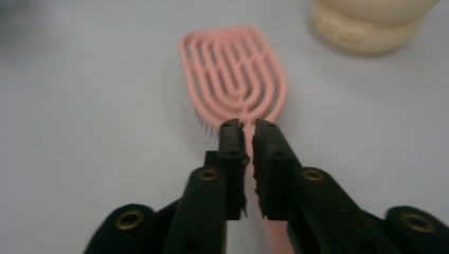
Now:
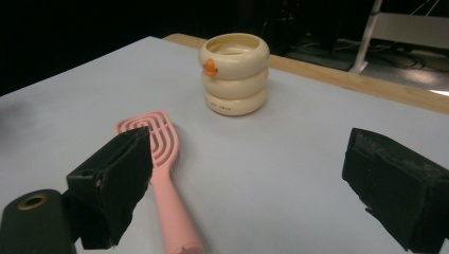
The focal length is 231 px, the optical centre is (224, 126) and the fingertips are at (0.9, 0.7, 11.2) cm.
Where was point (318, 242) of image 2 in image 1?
out of view
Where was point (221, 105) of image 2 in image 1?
[347, 31]
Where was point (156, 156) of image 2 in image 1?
[250, 104]
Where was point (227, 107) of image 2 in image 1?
[356, 37]
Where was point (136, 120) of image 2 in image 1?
[210, 36]
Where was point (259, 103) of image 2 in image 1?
[405, 38]
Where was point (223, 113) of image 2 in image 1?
[341, 46]
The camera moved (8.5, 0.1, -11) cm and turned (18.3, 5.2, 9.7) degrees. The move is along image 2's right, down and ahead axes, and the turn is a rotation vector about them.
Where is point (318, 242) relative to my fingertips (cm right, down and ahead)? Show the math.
Match in image 1: out of view, so can't triangulate
Depth by eye ≈ 21.1 cm
Right of the camera ≈ 8.7 cm
Down from the camera ≈ 10.7 cm
Offset = (right, down, depth) - fingertips = (8.7, 10.7, 21.1) - (0.9, 0.7, 11.2) = (7.8, 10.0, 9.9) cm
Is that point where the fingertips would close? no
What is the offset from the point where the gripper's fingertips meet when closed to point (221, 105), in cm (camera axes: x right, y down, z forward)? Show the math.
Match in image 1: (347, 31)
Lens distortion: small
With the camera's turn undone = (347, 31) rotated by (-18.3, -5.2, -9.7) degrees = (303, 96)
Parallax in x = 303 - 221 = 82 px
Pixels from centre = 303 - 224 = 79 px
Depth = (focal length * move right - pixels from centre * move ahead) / parallax = (231 * 8.5 - 79 * (-11)) / 82 = (1963.5 - (-869)) / 82 = 2832.5 / 82 = 34.5 cm
Right of the camera ≈ -0.3 cm
Down from the camera ≈ -3.2 cm
Offset = (right, down, depth) - fingertips = (-0.3, -3.2, 34.5) - (0.9, 0.7, 11.2) = (-1.2, -3.9, 23.3) cm
Is that point where the fingertips would close? no
